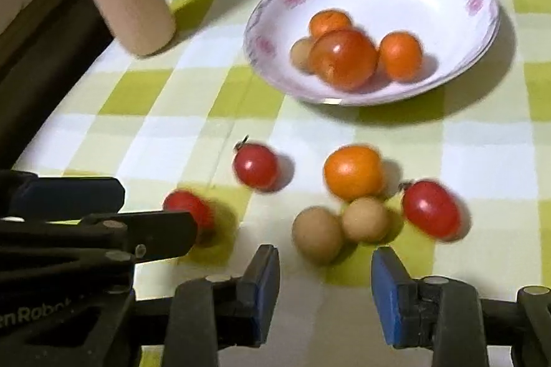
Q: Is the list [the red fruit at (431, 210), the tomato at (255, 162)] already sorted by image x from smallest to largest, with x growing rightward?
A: No.
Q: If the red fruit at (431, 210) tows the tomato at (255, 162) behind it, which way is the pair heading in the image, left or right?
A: Right.
